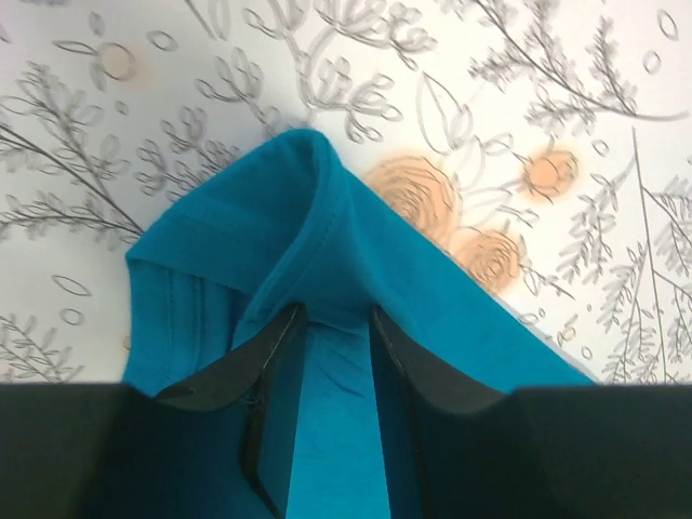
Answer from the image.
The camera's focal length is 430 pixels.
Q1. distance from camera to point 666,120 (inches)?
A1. I'd say 6.0 inches.

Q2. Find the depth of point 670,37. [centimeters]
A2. 14.0 centimeters, roughly.

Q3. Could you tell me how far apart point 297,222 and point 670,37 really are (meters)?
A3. It comes to 0.139 meters.

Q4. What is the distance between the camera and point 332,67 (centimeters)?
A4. 12.5 centimeters or so.

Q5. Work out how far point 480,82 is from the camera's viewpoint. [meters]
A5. Roughly 0.134 meters from the viewpoint.

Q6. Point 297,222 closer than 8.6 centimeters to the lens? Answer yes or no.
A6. no

